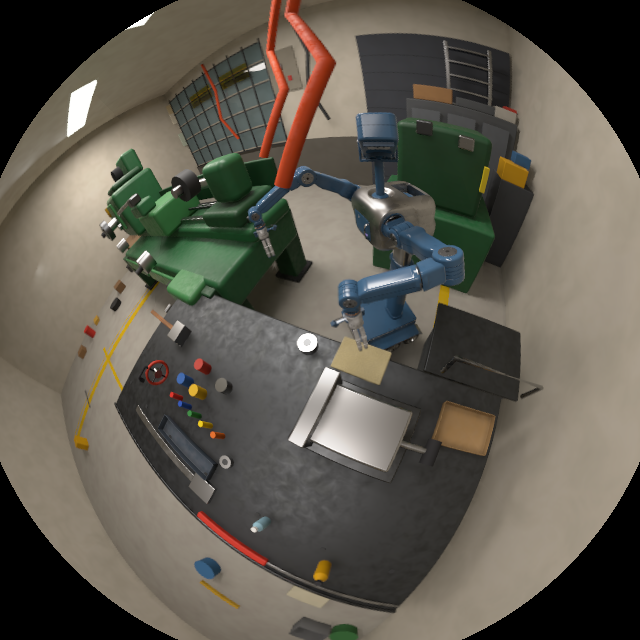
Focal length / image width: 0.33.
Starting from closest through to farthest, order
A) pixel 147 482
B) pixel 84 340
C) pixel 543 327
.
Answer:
pixel 543 327, pixel 147 482, pixel 84 340

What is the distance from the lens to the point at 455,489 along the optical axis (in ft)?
1.920

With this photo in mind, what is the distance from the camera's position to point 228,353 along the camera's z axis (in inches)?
45.90

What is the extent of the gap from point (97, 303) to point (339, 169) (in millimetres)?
7049

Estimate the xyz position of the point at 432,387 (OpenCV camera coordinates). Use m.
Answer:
(0.536, 0.322, 0.872)

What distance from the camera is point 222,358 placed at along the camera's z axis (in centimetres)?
115.5

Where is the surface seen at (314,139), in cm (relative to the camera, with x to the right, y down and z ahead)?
(-11.2, -366.0, 317.7)

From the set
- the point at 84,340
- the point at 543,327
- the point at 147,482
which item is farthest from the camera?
the point at 84,340

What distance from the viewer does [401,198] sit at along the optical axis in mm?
774

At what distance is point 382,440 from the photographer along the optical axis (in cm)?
61.8

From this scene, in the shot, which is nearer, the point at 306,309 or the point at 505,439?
the point at 505,439

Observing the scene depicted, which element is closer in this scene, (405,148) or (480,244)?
(405,148)

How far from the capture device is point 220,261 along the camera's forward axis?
1.545 metres

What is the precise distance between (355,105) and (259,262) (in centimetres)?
347.7

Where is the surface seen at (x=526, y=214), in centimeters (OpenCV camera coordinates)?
(234.4, -119.8, 134.2)

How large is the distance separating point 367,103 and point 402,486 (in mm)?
4609

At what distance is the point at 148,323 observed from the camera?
2.700m

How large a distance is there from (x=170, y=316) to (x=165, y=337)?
202mm

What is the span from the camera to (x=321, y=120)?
2.748 metres

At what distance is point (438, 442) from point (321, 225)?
124.64 inches

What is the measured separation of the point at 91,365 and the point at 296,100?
22.614 ft

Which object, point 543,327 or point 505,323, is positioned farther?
point 505,323

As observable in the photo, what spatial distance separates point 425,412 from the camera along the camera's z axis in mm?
819
